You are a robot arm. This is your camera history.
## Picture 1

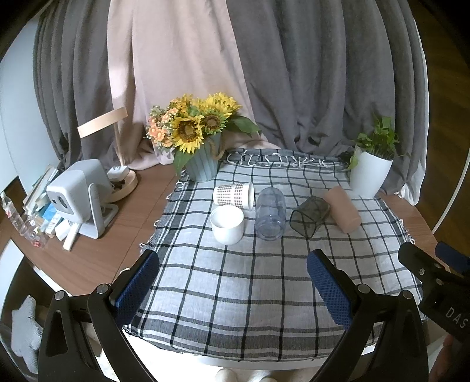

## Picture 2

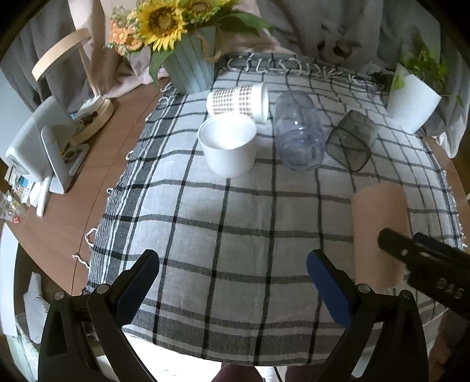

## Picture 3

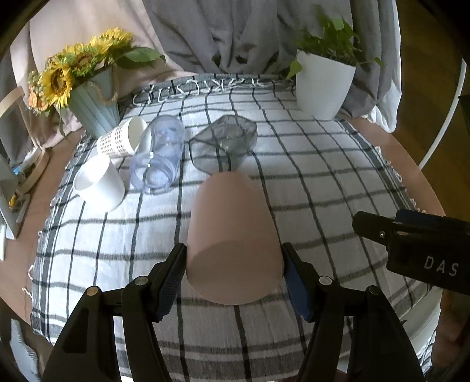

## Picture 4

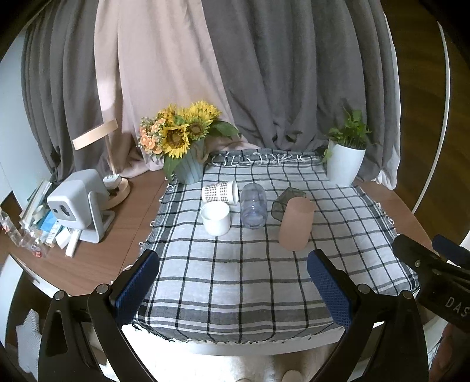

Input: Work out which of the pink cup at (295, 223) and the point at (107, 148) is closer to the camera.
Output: the pink cup at (295, 223)
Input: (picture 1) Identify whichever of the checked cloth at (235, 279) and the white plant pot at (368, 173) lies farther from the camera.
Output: the white plant pot
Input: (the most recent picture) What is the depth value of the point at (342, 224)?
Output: about 42.0cm
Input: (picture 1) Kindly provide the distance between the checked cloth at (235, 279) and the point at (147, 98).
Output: about 60.4cm
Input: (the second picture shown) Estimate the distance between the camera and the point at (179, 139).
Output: about 27.8cm
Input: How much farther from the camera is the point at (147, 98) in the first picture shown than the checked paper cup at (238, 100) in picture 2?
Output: 25.7cm
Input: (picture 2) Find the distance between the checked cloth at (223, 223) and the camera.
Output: about 20.6cm
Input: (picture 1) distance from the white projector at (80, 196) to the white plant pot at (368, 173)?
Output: about 77.6cm
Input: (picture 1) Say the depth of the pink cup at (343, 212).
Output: about 36.3cm
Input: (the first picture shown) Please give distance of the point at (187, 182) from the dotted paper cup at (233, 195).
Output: about 21.0cm
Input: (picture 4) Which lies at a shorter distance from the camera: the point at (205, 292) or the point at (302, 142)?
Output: the point at (205, 292)
